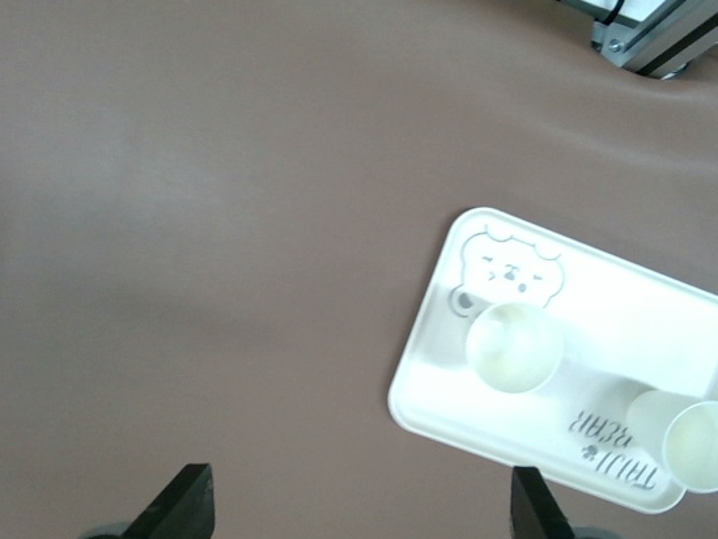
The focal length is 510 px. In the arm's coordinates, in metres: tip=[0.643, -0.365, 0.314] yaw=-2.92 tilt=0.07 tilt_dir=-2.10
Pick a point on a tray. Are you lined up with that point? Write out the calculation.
Tray: at (624, 322)
Where the gripper would land: (367, 355)
Gap right in the image ≈ 0.249 m
Gap up in the image ≈ 0.027 m
Image right, in the arm's axes = (cos(yaw), sin(yaw)) = (cos(-2.92), sin(-2.92)) = (-0.976, -0.220)
Image up, in the arm's axes = (-sin(yaw), cos(yaw)) = (0.220, -0.976)
Move = gap right × image right + gap up × image up = 0.249 × (-0.976, -0.220) + 0.027 × (0.220, -0.976) = (-0.237, -0.081) m
Goal = tip + move = (0.643, -0.365) + (-0.237, -0.081) = (0.406, -0.446) m
Length of the move = √((-0.237)² + (-0.081)²) = 0.250 m
Lined up (within 0.02 m)? 0.250 ≥ 0.02, so no
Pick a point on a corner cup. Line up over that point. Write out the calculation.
Corner cup: at (702, 444)
Where the gripper would land: (367, 355)
Gap right in the image ≈ 0.302 m
Gap up in the image ≈ -0.081 m
Image right, in the arm's axes = (cos(yaw), sin(yaw)) = (cos(-2.92), sin(-2.92)) = (-0.976, -0.220)
Image up, in the arm's axes = (-sin(yaw), cos(yaw)) = (0.220, -0.976)
Move = gap right × image right + gap up × image up = 0.302 × (-0.976, -0.220) + (-0.081) × (0.220, -0.976) = (-0.313, 0.013) m
Goal = tip + move = (0.643, -0.365) + (-0.313, 0.013) = (0.330, -0.352) m
Length of the move = √((-0.313)² + 0.013²) = 0.313 m
Lined up already (within 0.02 m)? 0.313 ≥ 0.02, so no
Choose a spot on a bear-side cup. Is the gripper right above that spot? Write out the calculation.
Bear-side cup: at (510, 347)
Where the gripper would land: (367, 355)
Gap right in the image ≈ 0.136 m
Gap up in the image ≈ 0.005 m
Image right, in the arm's axes = (cos(yaw), sin(yaw)) = (cos(-2.92), sin(-2.92)) = (-0.976, -0.220)
Image up, in the arm's axes = (-sin(yaw), cos(yaw)) = (0.220, -0.976)
Move = gap right × image right + gap up × image up = 0.136 × (-0.976, -0.220) + 0.005 × (0.220, -0.976) = (-0.132, -0.035) m
Goal = tip + move = (0.643, -0.365) + (-0.132, -0.035) = (0.511, -0.400) m
Length of the move = √((-0.132)² + (-0.035)²) = 0.137 m
Lined up (within 0.02 m)? 0.137 ≥ 0.02, so no
